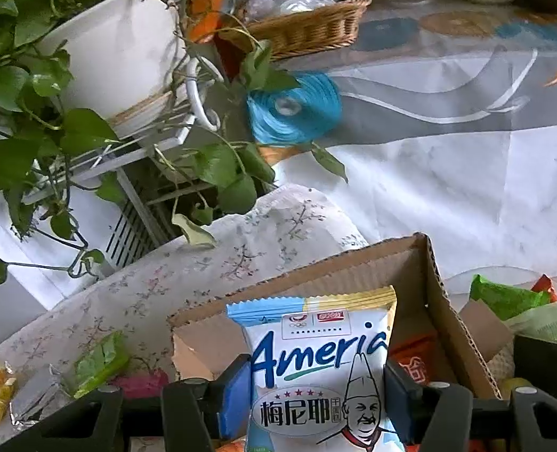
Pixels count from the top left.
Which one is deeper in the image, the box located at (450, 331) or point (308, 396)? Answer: The box located at (450, 331)
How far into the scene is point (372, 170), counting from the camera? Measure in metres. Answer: 0.488 m
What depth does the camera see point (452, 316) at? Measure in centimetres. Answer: 23.7 cm
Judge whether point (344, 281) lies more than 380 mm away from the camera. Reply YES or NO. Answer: NO
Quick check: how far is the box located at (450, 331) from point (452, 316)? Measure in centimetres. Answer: 1.6 cm
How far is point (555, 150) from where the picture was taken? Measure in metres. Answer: 0.426 m
